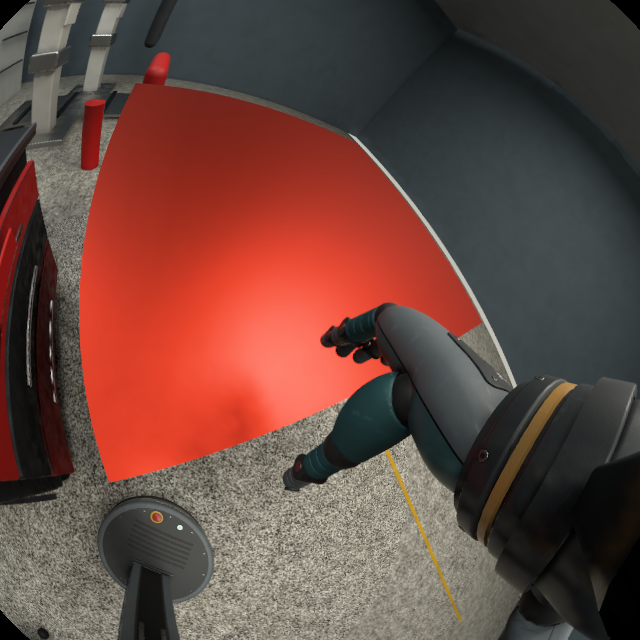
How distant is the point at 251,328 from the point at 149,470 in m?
0.19

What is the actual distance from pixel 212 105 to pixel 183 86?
4179 millimetres

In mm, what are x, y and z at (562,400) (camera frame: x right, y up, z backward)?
(64, -21, -45)

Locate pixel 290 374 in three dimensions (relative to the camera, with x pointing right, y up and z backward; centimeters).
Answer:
(-3.5, -6.4, -30.0)

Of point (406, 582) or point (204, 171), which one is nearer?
point (204, 171)

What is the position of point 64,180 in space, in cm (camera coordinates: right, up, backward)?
(-186.8, 102.0, -103.5)

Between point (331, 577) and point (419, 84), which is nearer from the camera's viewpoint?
point (331, 577)

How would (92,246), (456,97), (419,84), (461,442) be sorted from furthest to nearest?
1. (419,84)
2. (456,97)
3. (92,246)
4. (461,442)

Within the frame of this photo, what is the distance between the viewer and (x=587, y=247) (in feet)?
8.04

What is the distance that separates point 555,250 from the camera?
2920 mm

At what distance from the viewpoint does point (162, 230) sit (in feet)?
0.94

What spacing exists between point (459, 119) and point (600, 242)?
3498mm

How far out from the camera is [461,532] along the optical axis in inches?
59.04

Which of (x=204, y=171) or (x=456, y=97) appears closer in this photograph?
(x=204, y=171)

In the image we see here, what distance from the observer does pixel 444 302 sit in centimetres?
65.3

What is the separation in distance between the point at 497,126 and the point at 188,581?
6.43m

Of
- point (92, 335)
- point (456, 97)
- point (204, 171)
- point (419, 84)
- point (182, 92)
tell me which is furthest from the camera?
point (419, 84)

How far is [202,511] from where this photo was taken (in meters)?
0.84

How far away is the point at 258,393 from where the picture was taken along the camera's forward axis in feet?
0.87

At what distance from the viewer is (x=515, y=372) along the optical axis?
371.8 centimetres

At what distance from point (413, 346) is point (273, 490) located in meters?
1.30

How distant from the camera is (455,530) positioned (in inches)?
58.32

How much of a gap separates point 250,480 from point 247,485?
0.03m
